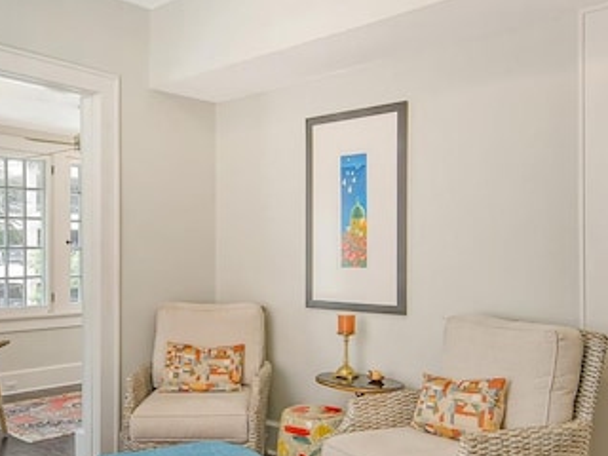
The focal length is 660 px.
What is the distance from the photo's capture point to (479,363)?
2.92 m

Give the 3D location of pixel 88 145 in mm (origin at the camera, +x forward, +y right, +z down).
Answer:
(3902, -1304, -496)

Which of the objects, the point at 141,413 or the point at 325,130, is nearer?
the point at 141,413

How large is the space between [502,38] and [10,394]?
16.8 feet

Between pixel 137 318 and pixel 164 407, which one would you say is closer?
pixel 164 407

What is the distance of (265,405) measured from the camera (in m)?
3.76

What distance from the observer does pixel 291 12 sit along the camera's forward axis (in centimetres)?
340

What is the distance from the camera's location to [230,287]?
4.44 meters

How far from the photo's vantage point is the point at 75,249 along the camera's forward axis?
6678 mm

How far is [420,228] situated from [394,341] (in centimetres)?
63

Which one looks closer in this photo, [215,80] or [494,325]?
[494,325]

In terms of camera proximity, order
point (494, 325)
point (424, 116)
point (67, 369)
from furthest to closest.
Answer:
point (67, 369), point (424, 116), point (494, 325)

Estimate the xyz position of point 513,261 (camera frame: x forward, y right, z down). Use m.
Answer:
(3.22, 0.98, 0.16)

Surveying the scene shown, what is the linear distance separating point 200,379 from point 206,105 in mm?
1874

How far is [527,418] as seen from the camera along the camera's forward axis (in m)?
2.67

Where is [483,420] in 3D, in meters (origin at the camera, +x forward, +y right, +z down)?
(2.72, 0.72, 0.79)

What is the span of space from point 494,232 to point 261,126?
172cm

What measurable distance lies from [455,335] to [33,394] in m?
4.47

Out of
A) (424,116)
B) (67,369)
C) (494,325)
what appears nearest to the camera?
(494,325)

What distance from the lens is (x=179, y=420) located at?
3294mm

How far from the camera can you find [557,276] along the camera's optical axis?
121 inches

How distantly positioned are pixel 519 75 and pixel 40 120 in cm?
463

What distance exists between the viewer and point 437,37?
3.35 metres
